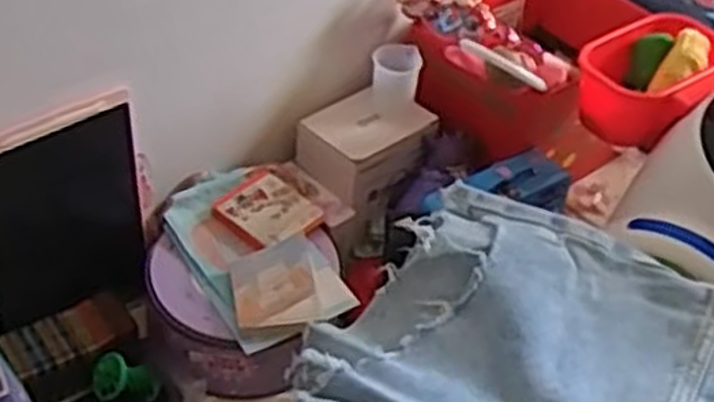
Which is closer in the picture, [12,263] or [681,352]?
[681,352]

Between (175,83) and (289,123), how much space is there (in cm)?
16.6

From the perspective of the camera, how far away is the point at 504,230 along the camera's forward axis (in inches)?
28.70

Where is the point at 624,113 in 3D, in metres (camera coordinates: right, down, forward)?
(0.284, -0.093, 1.020)

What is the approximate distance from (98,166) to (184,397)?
0.922 feet

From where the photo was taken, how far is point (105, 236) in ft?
3.685

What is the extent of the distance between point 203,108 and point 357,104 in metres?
0.187

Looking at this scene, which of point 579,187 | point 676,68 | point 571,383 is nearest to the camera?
point 571,383

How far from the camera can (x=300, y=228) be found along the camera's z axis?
1.041 meters

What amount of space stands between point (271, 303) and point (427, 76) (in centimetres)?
34.4

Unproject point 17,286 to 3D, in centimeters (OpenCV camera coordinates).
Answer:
(-39.6, 10.0, 113.3)

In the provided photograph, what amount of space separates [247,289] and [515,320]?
0.376 metres

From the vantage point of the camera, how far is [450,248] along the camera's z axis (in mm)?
715

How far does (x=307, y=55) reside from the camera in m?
1.109

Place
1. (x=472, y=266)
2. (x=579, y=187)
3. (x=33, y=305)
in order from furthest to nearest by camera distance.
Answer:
(x=579, y=187) → (x=33, y=305) → (x=472, y=266)

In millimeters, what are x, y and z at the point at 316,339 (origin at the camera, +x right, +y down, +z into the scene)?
(-28, 97, 684)

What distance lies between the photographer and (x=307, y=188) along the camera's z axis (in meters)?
1.117

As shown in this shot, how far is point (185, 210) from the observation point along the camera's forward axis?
1060 millimetres

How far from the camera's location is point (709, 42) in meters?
1.046

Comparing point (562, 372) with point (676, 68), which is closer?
point (562, 372)

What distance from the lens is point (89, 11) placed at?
0.858 meters

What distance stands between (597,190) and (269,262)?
1.630 feet

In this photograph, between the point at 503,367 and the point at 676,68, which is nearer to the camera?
the point at 503,367
